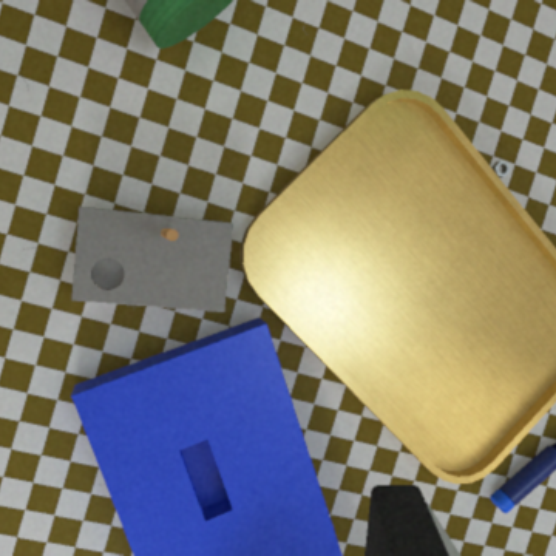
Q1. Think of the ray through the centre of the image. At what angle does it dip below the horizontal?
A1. 75 degrees

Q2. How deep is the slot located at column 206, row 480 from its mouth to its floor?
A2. 1.6 cm

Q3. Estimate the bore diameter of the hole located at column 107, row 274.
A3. 1.8 cm

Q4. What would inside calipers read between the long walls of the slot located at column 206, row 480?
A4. 1.8 cm

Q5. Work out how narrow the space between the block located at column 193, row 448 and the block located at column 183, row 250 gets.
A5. 1.6 cm

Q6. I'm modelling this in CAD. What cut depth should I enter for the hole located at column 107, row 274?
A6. 0.5 cm

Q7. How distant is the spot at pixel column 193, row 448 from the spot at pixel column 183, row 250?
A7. 12.5 cm

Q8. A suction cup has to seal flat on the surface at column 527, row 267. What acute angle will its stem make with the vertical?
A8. 0 degrees

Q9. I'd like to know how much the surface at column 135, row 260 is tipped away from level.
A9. 0 degrees

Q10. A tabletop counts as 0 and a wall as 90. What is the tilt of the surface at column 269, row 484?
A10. 0 degrees

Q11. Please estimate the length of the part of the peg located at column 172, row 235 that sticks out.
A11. 6.7 cm

